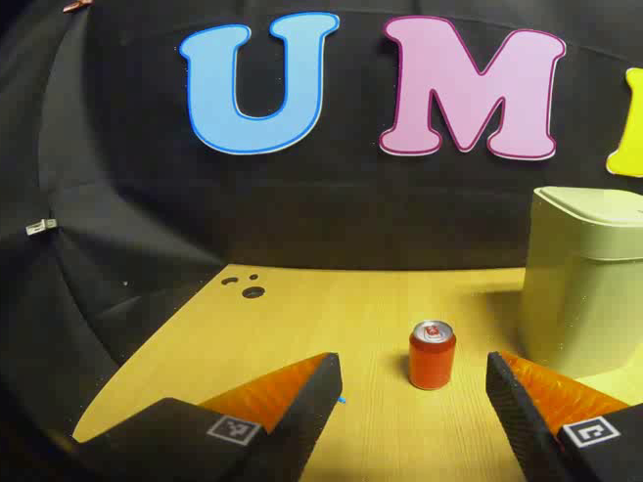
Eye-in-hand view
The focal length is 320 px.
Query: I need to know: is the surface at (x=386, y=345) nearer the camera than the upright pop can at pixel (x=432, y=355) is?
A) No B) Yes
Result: A) No
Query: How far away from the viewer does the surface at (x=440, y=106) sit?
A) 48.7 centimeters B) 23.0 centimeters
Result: A) 48.7 centimeters
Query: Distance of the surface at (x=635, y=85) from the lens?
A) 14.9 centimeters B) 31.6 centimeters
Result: B) 31.6 centimeters
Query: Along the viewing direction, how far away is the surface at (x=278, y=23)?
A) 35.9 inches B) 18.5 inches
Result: B) 18.5 inches
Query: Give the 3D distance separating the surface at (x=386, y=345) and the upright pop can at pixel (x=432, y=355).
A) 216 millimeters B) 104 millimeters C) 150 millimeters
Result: C) 150 millimeters
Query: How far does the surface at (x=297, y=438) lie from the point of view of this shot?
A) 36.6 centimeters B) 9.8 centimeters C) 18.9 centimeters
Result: B) 9.8 centimeters
